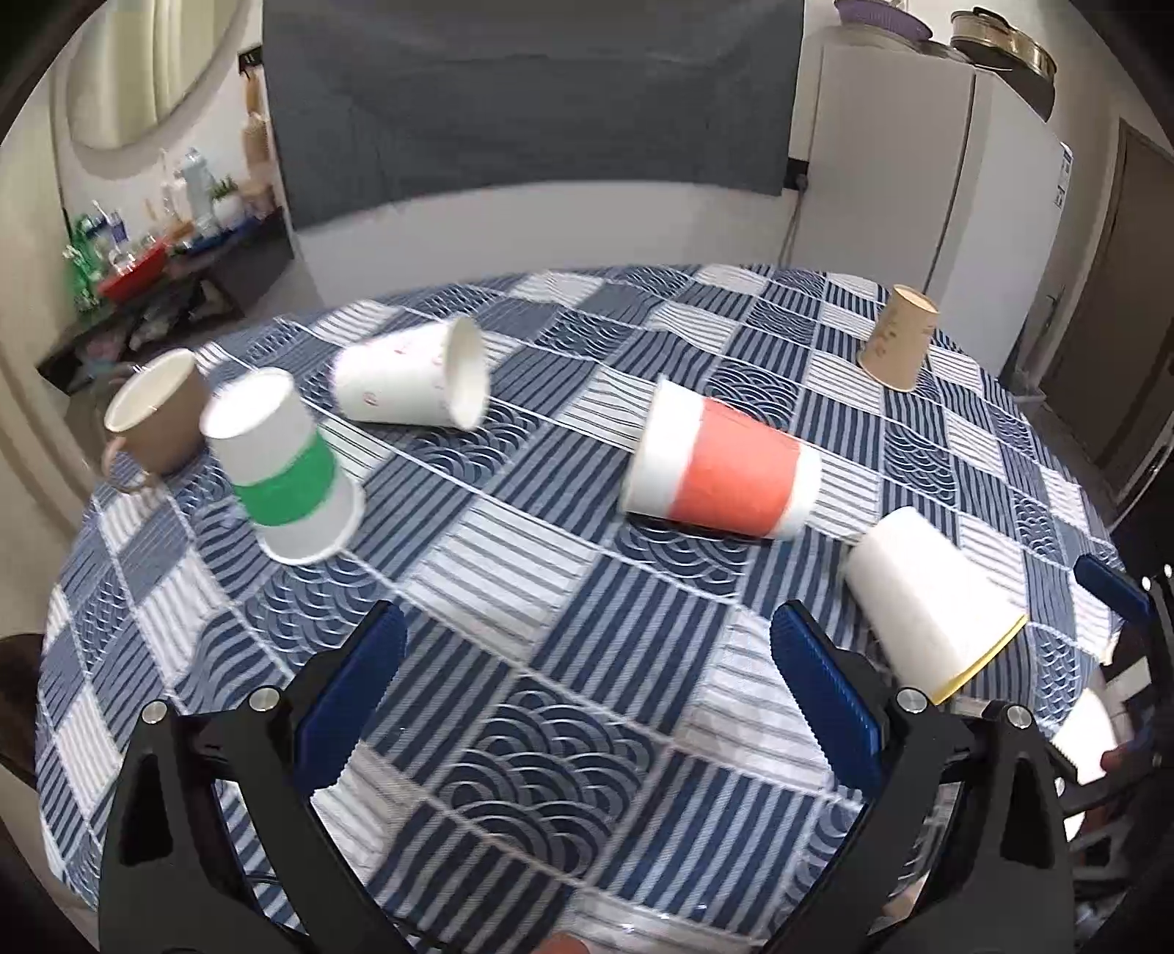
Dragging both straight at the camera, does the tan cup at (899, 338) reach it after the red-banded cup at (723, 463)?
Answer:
Yes
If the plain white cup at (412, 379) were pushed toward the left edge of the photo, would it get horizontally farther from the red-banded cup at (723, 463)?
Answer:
Yes
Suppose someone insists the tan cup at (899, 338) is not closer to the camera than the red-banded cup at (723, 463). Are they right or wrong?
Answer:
Right
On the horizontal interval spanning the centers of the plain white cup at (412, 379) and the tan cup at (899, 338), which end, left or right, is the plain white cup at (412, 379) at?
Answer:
Left
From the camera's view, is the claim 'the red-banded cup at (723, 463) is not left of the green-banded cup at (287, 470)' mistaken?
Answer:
No
